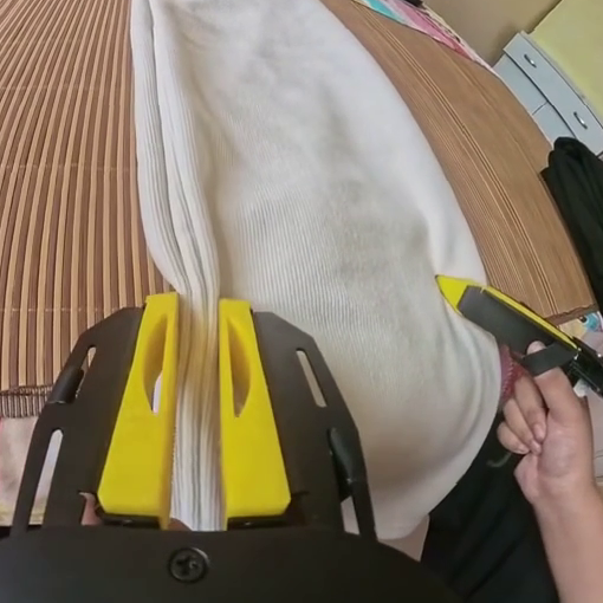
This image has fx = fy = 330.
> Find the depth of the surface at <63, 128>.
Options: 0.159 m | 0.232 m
0.159 m
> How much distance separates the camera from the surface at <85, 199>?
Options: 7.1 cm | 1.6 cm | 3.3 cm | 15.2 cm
15.2 cm
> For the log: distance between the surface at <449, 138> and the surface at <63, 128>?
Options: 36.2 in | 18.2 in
18.2 in
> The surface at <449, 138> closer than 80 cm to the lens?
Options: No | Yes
Yes
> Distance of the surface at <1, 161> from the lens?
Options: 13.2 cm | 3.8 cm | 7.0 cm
13.2 cm
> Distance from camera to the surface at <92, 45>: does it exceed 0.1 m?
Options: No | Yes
Yes
